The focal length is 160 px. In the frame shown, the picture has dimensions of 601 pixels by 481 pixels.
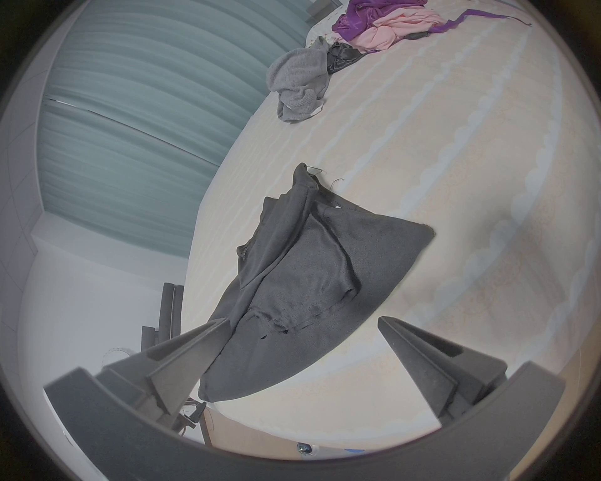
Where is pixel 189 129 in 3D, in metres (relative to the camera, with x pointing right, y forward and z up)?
(-0.968, 1.075, 0.970)

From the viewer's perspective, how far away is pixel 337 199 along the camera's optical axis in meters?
0.183

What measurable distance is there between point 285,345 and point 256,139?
660 millimetres

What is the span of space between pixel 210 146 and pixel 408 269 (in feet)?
5.632

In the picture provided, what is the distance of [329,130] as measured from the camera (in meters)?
0.237

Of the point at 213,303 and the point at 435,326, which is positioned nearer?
the point at 435,326

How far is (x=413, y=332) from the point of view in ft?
0.198

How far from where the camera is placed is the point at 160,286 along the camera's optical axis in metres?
1.746

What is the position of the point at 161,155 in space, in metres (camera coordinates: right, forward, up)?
(-1.313, 1.124, 0.804)

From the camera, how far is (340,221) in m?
0.168

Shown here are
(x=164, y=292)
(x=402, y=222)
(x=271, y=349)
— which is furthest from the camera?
(x=164, y=292)

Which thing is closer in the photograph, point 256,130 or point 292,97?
point 292,97

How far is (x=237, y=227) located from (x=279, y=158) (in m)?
0.194

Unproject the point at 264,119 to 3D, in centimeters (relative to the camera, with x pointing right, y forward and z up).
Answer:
(-15.7, 60.3, 52.8)

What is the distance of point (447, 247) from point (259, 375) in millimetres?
271

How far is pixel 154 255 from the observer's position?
187.0 centimetres

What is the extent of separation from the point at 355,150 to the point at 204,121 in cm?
155.9

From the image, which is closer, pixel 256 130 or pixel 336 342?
pixel 336 342

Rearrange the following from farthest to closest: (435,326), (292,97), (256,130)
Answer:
(256,130)
(292,97)
(435,326)

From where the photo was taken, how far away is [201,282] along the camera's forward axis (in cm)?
53.7

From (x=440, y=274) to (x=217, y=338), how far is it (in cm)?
15.2

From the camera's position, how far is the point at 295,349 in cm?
16.0

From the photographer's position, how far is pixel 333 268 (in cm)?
16.0
